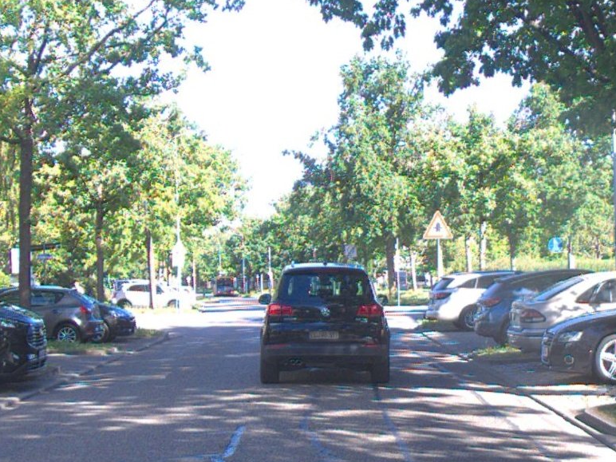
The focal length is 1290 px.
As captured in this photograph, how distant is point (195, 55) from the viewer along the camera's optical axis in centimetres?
3103

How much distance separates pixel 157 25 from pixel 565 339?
1660cm

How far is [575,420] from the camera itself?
1366cm

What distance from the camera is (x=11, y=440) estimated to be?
1342cm

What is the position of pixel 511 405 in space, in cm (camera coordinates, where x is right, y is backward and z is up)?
(241, -1509, -197)

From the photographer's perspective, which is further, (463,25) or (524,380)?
(463,25)

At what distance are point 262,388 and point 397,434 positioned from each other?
5125mm

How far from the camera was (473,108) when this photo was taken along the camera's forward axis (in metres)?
38.7

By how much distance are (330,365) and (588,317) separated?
3.56m

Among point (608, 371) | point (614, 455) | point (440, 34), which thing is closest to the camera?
point (614, 455)

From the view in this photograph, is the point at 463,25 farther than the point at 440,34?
No

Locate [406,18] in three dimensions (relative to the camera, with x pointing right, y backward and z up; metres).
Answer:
(1.88, -24.56, 3.84)

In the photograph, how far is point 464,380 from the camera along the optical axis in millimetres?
18511

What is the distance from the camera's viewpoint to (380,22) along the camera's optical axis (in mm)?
24713

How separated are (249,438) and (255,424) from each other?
40.8 inches

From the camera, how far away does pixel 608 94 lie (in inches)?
891

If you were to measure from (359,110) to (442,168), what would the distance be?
27.6m

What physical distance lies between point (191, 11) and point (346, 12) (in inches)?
383

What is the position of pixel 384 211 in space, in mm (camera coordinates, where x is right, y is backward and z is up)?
(3652, -61642, 891)

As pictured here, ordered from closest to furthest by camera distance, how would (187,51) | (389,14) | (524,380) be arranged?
(524,380), (389,14), (187,51)

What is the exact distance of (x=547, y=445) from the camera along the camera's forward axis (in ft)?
37.5

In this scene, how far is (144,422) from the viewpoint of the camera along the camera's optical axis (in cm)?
1405

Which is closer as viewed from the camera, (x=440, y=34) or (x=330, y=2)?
(x=330, y=2)
